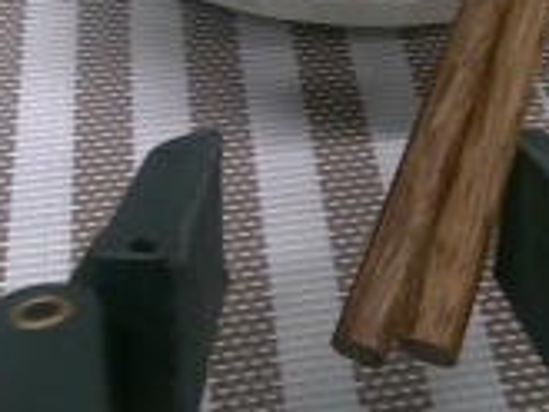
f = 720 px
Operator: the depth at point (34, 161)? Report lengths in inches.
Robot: 5.4 inches.
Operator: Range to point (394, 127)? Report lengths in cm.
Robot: 13.9 centimeters.
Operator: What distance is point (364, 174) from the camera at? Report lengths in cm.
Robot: 13.4 centimeters.
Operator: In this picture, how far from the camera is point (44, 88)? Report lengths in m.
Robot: 0.145 meters.
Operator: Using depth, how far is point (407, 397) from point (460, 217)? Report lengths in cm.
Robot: 4.3 centimeters.
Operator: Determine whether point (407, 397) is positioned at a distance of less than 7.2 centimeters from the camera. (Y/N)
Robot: N.
